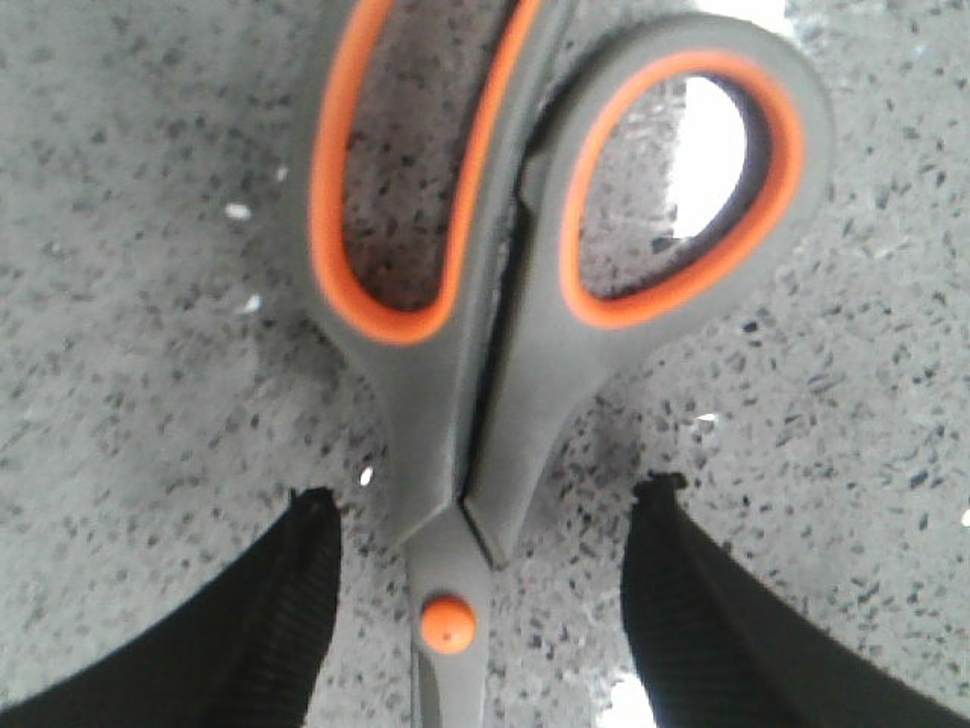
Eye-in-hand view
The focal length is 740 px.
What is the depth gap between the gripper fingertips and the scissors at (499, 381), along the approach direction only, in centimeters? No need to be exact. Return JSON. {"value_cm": 2}
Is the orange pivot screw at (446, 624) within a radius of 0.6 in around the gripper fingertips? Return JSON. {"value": false}
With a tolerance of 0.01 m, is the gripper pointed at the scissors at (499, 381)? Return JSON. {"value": false}
